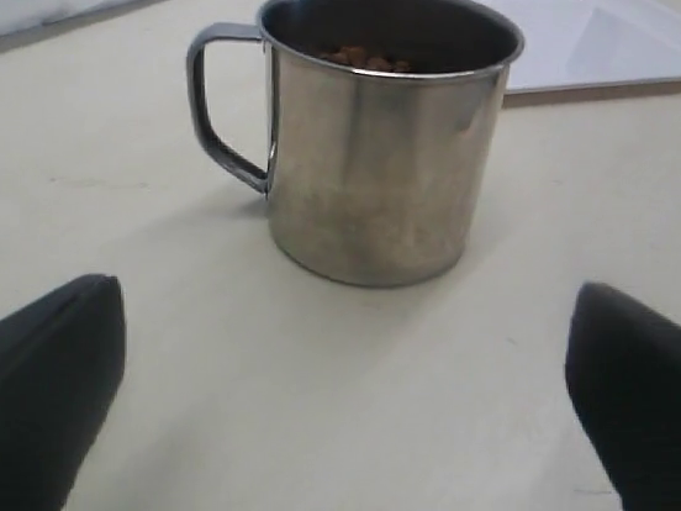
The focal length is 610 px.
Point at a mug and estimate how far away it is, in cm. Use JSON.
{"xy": [370, 180], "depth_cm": 17.7}
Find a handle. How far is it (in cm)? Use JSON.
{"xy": [225, 156], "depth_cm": 21.6}
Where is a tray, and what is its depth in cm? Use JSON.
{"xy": [595, 35], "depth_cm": 41.3}
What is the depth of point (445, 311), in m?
0.20
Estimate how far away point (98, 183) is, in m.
0.24
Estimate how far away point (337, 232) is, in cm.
19.0
